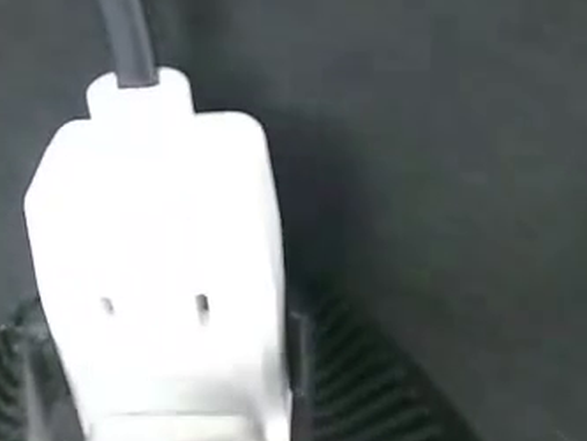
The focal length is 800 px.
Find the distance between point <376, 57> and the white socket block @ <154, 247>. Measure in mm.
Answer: ~35 millimeters
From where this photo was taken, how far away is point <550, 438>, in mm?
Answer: ~130 millimeters
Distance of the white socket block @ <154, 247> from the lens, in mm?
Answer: ~93 millimeters
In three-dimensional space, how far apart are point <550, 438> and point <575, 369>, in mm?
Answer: ~14 millimeters
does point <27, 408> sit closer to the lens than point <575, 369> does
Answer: yep
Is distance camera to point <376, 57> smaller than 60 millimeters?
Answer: nope
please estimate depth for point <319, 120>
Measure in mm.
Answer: ~103 millimeters
